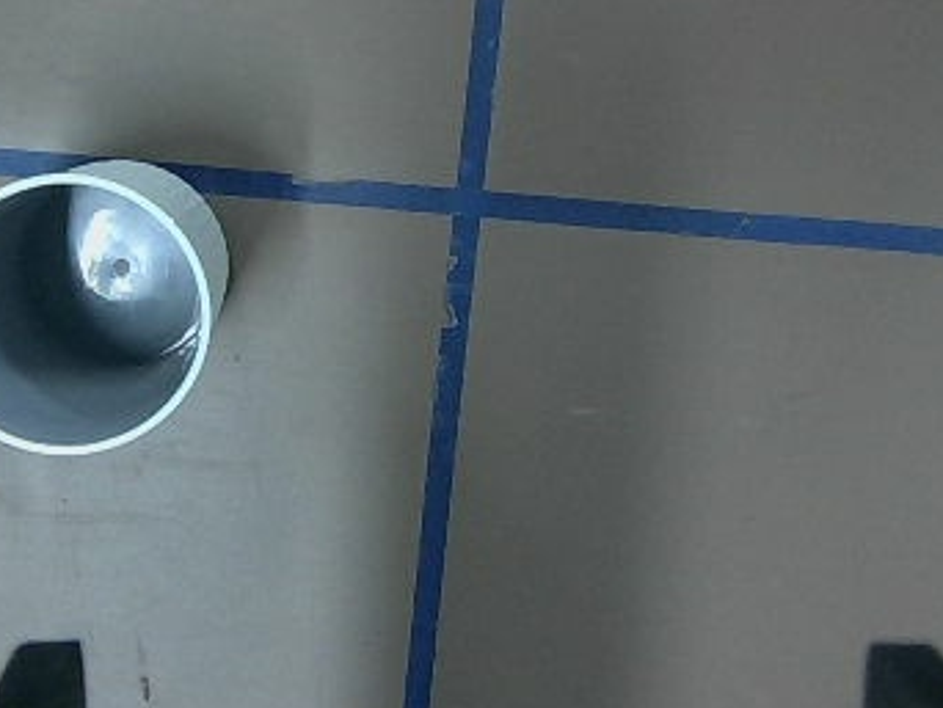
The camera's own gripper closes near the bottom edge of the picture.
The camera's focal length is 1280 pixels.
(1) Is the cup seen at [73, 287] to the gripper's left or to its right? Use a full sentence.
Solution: With the gripper as reference, the cup seen at [73, 287] sits to the left.
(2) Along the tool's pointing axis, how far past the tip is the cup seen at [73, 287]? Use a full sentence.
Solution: Along the gripper's pointing direction, the cup seen at [73, 287] lies ahead of the fingertips by 12.0 in.
